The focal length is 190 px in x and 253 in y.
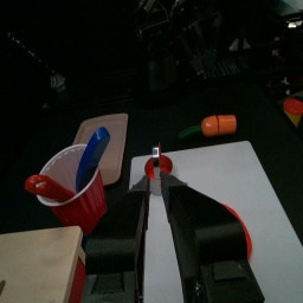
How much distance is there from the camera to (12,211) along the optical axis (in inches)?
14.77

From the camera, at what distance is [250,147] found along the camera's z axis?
36.7 centimetres

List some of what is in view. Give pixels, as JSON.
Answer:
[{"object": "red ring", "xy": [159, 166]}]

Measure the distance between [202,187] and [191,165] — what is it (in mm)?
47

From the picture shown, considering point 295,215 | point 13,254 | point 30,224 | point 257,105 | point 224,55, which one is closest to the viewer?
point 13,254

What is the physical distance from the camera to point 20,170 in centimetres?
44.8

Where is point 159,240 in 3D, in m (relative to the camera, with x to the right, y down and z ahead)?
(0.011, 0.101, 0.283)

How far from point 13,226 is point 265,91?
0.618 m

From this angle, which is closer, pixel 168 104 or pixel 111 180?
pixel 111 180

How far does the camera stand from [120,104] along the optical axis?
0.555m

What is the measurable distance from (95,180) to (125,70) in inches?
18.68

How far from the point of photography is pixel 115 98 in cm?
57.6

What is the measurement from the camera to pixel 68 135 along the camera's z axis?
0.505 meters

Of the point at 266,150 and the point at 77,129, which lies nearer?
the point at 266,150

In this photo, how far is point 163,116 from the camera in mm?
483

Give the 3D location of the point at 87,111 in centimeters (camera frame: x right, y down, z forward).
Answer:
(-19.8, -9.4, 56.3)

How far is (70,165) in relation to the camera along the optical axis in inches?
11.71

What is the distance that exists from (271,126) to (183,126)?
0.621 feet
